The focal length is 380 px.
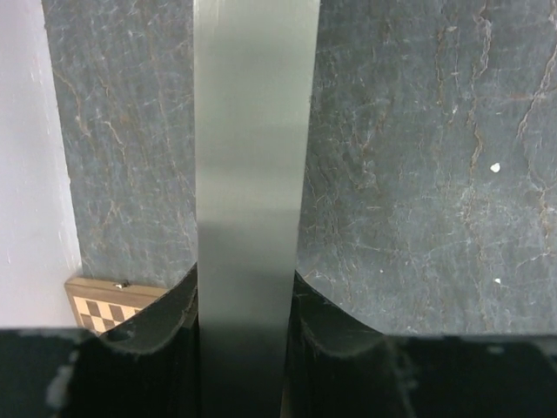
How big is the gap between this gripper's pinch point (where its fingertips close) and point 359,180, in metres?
0.234

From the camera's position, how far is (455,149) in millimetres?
316

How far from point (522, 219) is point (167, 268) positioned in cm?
41.8

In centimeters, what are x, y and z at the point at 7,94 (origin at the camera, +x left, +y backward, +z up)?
(36.9, -48.2, 15.6)

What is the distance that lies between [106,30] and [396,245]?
0.412 m

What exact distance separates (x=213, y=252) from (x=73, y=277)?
655mm

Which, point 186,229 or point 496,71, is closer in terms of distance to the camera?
point 496,71

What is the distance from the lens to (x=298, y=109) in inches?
3.09

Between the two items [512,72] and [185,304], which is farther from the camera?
[512,72]

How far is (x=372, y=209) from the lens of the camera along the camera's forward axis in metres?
0.363

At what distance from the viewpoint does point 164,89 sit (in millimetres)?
428

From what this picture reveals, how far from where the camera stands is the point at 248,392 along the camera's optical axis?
4.03 inches

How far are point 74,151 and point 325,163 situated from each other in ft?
1.281

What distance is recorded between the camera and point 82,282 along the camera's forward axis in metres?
0.616

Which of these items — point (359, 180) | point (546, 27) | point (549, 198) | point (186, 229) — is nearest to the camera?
point (546, 27)

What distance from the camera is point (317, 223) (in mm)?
395

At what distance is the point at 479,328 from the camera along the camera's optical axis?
0.355 meters

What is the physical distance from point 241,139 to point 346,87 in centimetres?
28.1

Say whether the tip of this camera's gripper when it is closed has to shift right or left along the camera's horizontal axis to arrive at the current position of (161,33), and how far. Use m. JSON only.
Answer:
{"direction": "left", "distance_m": 0.115}

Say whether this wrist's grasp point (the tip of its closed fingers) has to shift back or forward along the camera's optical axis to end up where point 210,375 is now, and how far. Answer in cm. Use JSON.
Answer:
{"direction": "back", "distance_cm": 4.9}

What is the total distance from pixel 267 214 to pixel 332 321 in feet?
0.090

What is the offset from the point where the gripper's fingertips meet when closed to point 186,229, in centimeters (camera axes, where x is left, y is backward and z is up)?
(10.6, -33.5, -0.8)

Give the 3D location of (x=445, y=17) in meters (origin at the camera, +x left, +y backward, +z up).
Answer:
(-0.123, -0.290, 0.142)

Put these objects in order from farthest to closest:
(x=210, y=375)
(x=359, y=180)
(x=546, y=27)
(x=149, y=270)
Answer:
(x=149, y=270) > (x=359, y=180) > (x=546, y=27) > (x=210, y=375)

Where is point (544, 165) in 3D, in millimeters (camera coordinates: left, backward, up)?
(-196, -293, 33)

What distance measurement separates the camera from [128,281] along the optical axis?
579 millimetres

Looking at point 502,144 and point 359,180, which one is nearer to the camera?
point 502,144
